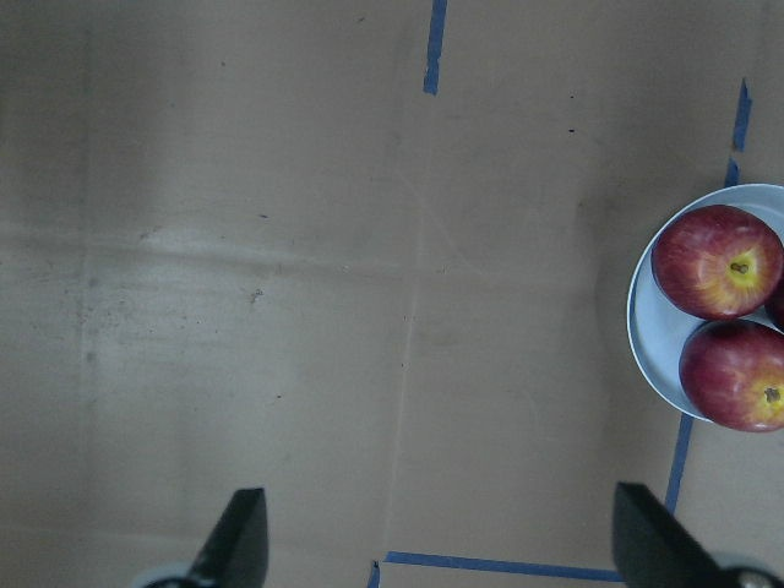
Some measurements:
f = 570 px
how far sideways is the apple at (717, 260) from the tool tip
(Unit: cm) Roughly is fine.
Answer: 20 centimeters to the right
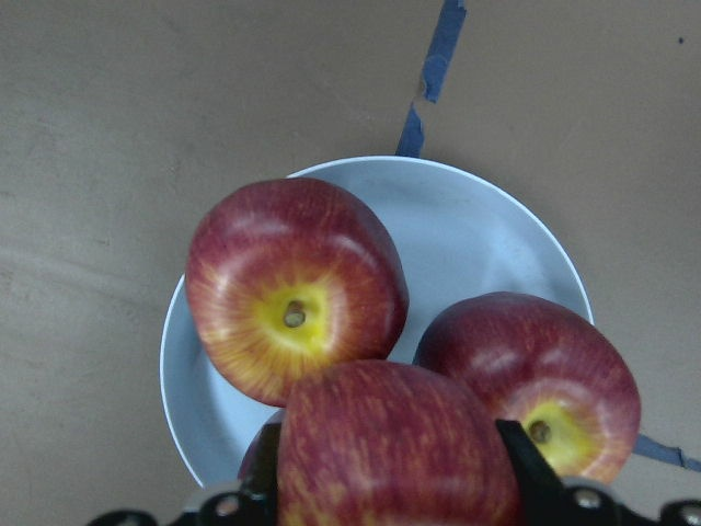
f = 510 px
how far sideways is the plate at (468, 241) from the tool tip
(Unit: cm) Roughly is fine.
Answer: 4 centimeters to the right
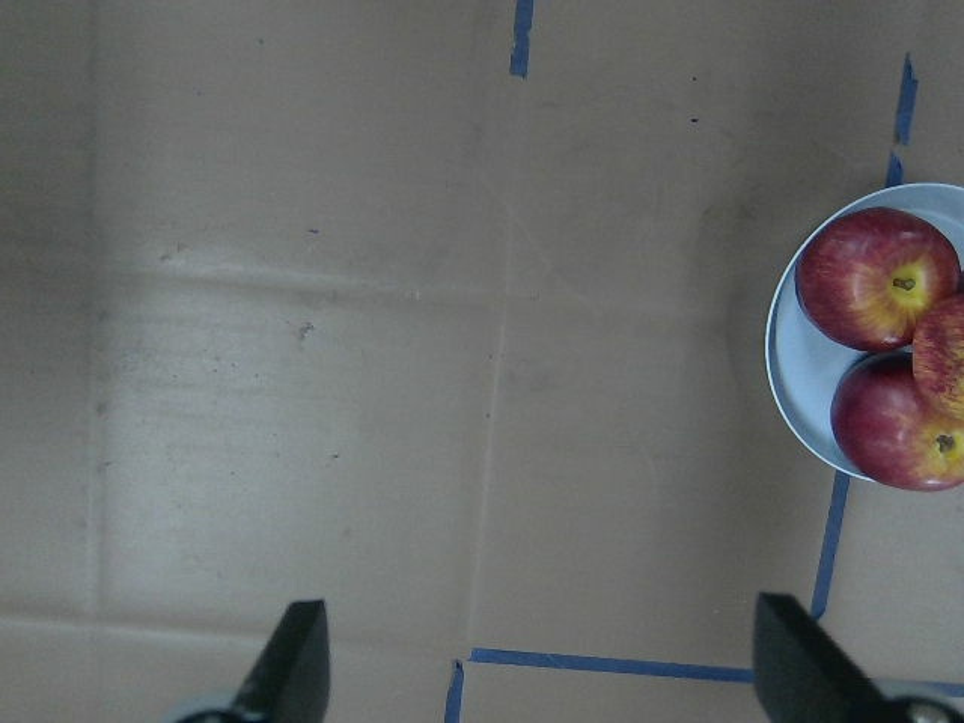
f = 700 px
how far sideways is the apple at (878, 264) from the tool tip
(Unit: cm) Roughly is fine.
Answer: 20 centimeters to the right
